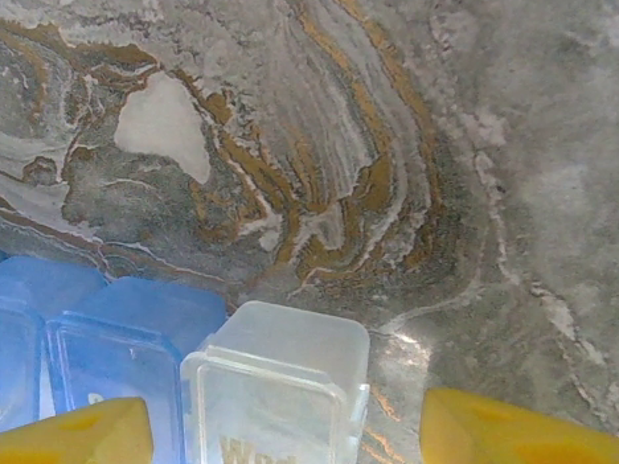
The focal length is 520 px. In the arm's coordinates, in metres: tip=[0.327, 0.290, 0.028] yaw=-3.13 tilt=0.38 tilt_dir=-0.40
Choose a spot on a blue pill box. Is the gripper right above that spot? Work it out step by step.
Blue pill box: pixel (121, 345)
Where the gripper would land: (285, 416)
Gap right in the image ≈ -0.029 m
Gap up in the image ≈ 0.013 m
Image right, in the arm's axes = (cos(yaw), sin(yaw)) = (cos(-3.13), sin(-3.13)) = (-1.000, -0.012)
Image up, in the arm's axes = (-sin(yaw), cos(yaw)) = (0.012, -1.000)
Move = gap right × image right + gap up × image up = -0.029 × (-1.000, -0.012) + 0.013 × (0.012, -1.000) = (0.029, -0.013) m
Goal = tip + move = (0.327, 0.290) + (0.029, -0.013) = (0.356, 0.277) m
Length of the move = √(0.029² + (-0.013)²) = 0.032 m
Lined up (within 0.02 m)? 0.032 ≥ 0.02, so no
